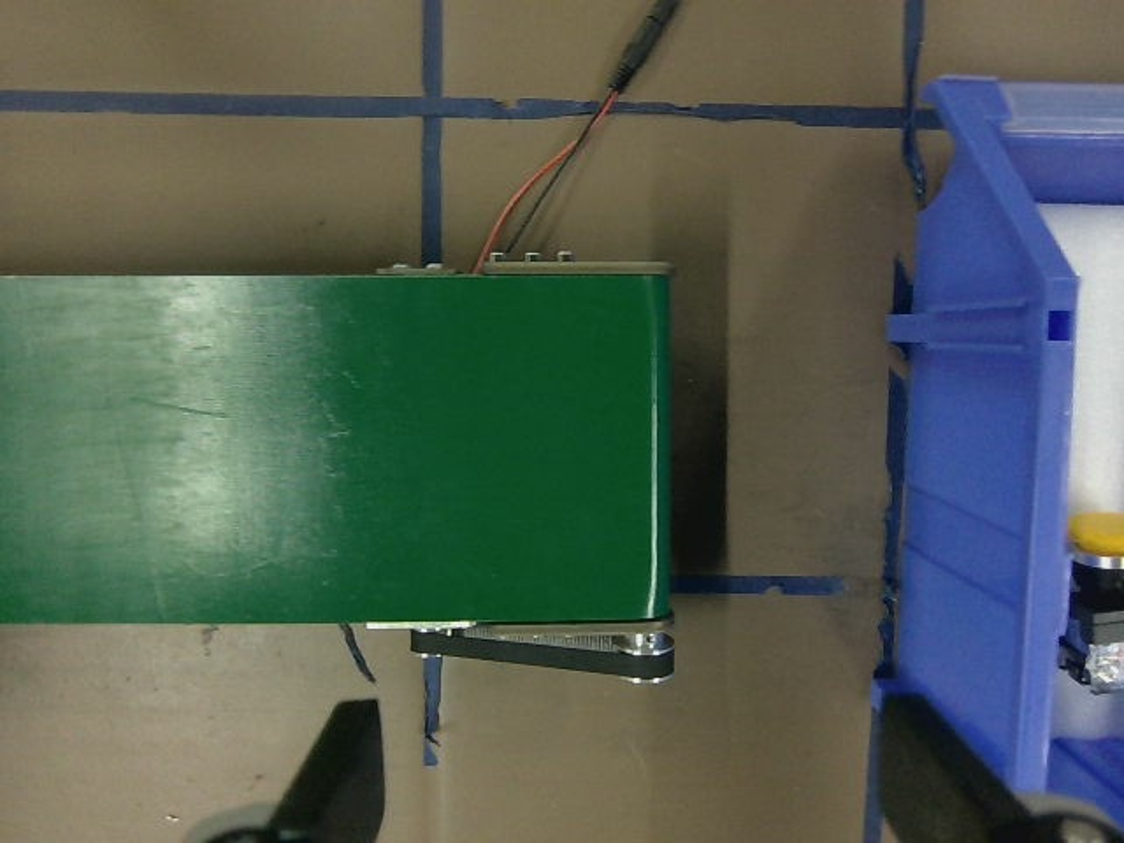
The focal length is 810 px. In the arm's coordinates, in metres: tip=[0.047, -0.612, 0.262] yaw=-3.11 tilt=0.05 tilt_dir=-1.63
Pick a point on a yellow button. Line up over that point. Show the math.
Yellow button: pixel (1095, 531)
Spot straight below the gripper: (593, 539)
Offset right in the picture: about 0.237 m
Offset up in the picture: about -0.006 m
Picture right, in the arm's axes = (cos(yaw), sin(yaw)) = (cos(-3.11), sin(-3.11)) = (-1.000, -0.032)
Picture up, in the arm's axes = (-sin(yaw), cos(yaw)) = (0.032, -1.000)
Move = offset right * picture right + offset up * picture up = 0.237 * (-1.000, -0.032) + (-0.006) * (0.032, -1.000) = (-0.237, -0.002) m
Target = tip + move = (0.047, -0.612) + (-0.237, -0.002) = (-0.190, -0.614) m
Distance to move = sqrt((-0.237)^2 + (-0.002)^2) = 0.237 m
Already lined up (within 0.02 m)? 0.237 >= 0.02, so no
